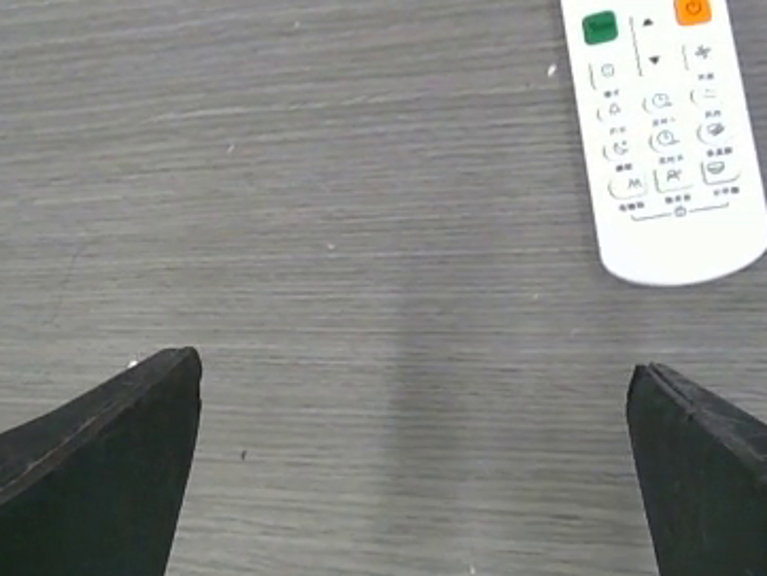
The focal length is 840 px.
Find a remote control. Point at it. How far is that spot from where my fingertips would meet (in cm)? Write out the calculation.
Where the fingertips would meet: at (410, 381), depth ≈ 14.9 cm
Remote control: at (657, 45), depth ≈ 23.5 cm
Ahead = object depth - fingertip depth = 23.5 - 14.9 = 8.6 cm
Right of the fingertips ≈ 6.8 cm
Down from the fingertips ≈ -8.4 cm
Straight-line distance = √(ahead² + right² + down²) = √(8.6² + 6.8² + (-8.4)²) = 13.8 cm
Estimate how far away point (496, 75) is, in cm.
27.0
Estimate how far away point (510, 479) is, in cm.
24.8
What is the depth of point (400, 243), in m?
0.27
